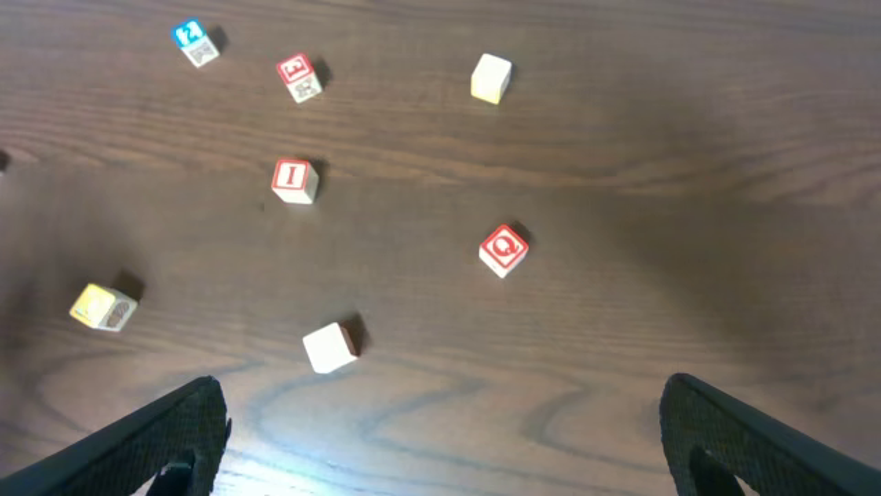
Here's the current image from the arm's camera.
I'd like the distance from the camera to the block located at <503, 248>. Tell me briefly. Depth: 14.8 in.
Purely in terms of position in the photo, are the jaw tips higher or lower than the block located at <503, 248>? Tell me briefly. In the photo, the jaw tips appear lower than the block located at <503, 248>.
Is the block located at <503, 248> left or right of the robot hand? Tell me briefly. Confirmed: right.
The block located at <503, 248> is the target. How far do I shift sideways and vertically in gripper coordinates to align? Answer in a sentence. It's 2.1 in right and 3.4 in down in the gripper's frame.
